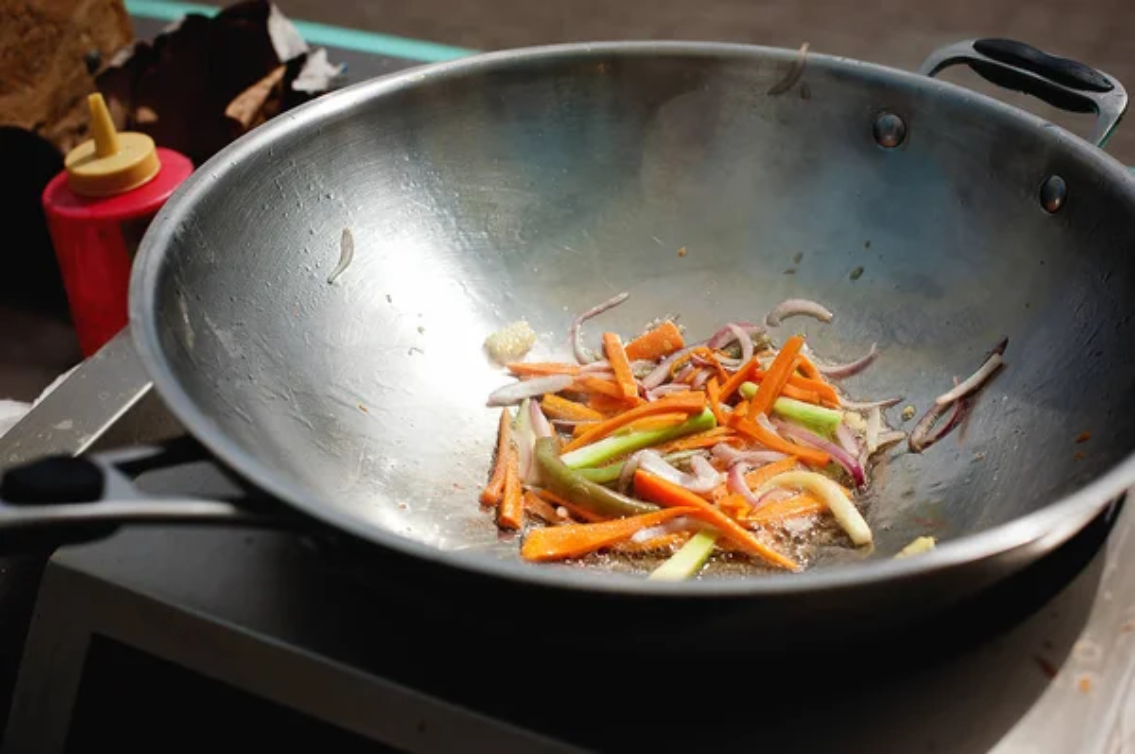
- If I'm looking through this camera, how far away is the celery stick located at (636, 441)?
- 587 millimeters.
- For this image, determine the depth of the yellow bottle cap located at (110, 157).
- 713 millimeters.
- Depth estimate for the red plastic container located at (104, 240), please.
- 711 millimeters.
